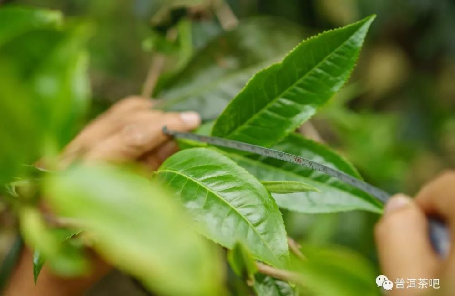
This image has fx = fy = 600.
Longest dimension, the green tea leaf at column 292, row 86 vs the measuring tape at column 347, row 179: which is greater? measuring tape
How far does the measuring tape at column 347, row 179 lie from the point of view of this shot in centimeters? 42.2
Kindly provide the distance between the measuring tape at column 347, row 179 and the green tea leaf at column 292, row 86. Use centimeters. 7.6
